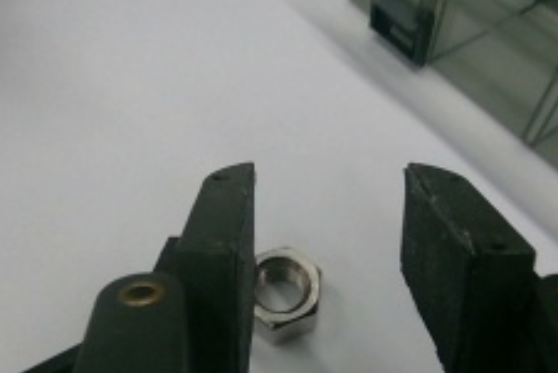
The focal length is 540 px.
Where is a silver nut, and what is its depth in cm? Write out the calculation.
Position in the image: (285, 268)
Edge pixels: (287, 248), (287, 339)
Apparent size = 339 − 248 = 91 px
Real size ≈ 2.3 cm
Depth = focal length × real size ÷ apparent size = 540 × 2.3 ÷ 91 = 13.6 cm
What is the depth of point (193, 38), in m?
0.210
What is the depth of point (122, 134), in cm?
18.2
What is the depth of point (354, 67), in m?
0.199
